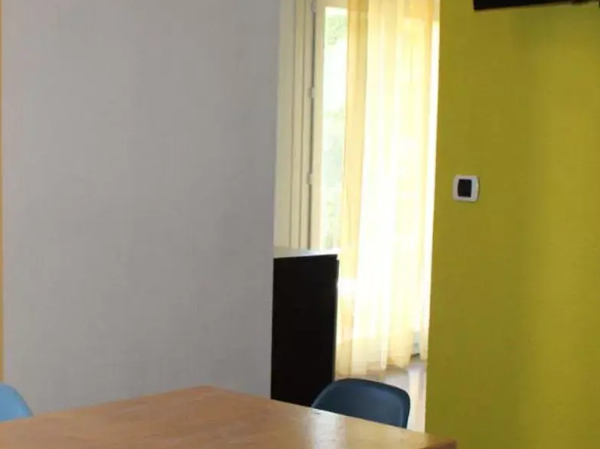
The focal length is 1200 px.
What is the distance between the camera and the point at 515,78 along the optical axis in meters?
4.34

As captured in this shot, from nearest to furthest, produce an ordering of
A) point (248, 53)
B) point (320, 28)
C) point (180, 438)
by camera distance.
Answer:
point (180, 438) → point (248, 53) → point (320, 28)

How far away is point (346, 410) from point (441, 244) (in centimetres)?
141

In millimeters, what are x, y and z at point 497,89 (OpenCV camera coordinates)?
(689, -478, 4388)

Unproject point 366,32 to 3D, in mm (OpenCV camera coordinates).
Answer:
(378, -1125, 7148)

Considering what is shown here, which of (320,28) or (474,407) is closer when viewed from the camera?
(474,407)

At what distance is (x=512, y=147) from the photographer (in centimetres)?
436

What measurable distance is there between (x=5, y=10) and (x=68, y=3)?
301 mm

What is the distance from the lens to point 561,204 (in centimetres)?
425

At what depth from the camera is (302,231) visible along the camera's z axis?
717 centimetres

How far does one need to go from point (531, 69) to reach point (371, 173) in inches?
118

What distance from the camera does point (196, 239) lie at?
4968 mm

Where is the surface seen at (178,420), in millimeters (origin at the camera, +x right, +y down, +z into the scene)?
(-295, 477, 2892)

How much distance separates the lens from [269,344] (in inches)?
211

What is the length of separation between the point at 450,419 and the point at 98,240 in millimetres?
1479

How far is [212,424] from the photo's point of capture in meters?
2.86

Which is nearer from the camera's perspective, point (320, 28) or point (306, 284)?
point (306, 284)

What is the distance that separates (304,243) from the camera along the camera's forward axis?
7184 millimetres

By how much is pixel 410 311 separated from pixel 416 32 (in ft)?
5.68

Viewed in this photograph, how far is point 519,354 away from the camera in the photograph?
14.3ft

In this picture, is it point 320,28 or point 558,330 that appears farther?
point 320,28

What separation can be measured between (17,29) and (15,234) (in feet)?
2.43

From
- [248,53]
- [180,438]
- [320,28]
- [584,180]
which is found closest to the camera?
[180,438]
